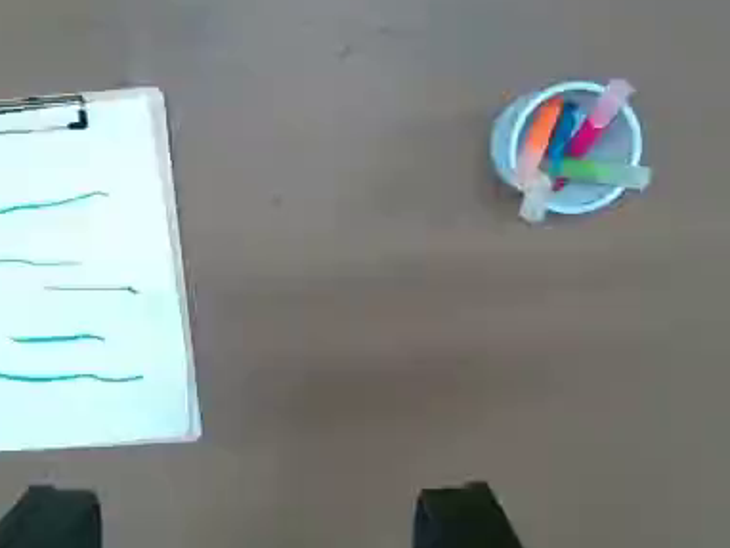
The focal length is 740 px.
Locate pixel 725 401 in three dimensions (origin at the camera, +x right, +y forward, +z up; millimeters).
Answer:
(310, 661, -111)

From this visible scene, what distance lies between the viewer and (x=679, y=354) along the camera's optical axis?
0.651 m

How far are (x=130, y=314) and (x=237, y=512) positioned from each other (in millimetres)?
208

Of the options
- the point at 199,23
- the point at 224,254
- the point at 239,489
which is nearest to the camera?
the point at 199,23

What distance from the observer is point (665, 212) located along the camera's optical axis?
24.62 inches

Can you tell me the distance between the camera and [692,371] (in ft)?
2.147

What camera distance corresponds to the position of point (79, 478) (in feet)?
2.168

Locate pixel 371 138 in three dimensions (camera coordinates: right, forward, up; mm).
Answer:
(5, 605, 111)

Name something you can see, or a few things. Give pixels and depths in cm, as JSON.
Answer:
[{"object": "white paper", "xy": [46, 279], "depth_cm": 62.1}, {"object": "blue pen", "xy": [564, 130], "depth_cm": 55.8}]

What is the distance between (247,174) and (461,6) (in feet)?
0.712

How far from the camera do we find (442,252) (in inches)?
24.66

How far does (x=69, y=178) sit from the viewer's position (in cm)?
60.1

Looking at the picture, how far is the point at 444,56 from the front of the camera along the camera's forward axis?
1.950 ft

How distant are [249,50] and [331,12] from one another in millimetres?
72

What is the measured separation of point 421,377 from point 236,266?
18.7cm

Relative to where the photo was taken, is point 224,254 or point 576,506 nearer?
point 224,254

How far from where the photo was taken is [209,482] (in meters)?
0.664

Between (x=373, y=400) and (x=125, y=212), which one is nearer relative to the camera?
(x=125, y=212)
